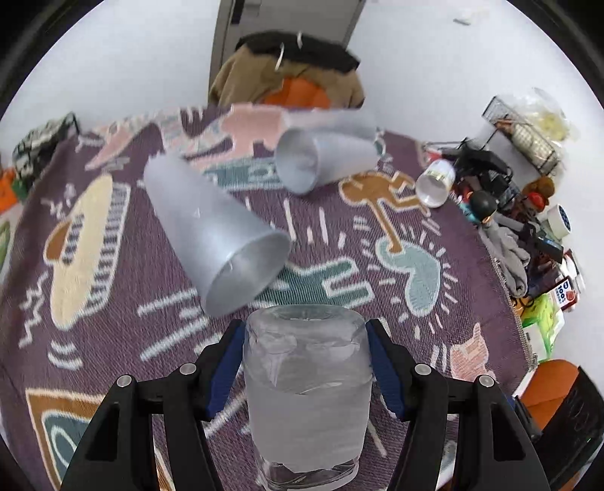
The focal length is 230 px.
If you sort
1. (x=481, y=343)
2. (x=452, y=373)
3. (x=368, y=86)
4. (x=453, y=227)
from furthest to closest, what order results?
(x=368, y=86) > (x=453, y=227) > (x=481, y=343) > (x=452, y=373)

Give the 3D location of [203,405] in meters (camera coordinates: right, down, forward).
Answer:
(-0.033, 0.048, 0.061)

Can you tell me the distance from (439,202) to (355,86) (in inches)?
27.90

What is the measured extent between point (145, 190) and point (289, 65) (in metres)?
0.810

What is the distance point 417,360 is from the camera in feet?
0.691

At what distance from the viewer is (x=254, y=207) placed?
10.40 inches

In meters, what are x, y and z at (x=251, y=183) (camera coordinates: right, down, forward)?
(-0.068, -0.102, 0.284)

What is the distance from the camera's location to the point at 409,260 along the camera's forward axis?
0.285 m

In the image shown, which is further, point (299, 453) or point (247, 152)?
point (247, 152)

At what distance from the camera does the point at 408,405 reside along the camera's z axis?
2.33 inches

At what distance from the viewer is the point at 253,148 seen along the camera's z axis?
1.065 feet

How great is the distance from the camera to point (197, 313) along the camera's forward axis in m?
0.188

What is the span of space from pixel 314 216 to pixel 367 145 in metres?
0.150

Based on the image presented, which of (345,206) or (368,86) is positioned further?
(368,86)

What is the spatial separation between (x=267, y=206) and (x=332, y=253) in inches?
3.76

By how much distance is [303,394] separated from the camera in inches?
3.02

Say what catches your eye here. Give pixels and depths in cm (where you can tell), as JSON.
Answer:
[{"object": "purple patterned cloth", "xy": [340, 242], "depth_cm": 27.0}, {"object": "frosted clear cup", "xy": [307, 386]}, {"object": "yellow-labelled paper cup", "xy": [434, 181], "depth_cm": 33.1}]

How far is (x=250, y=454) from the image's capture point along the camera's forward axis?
0.450 ft
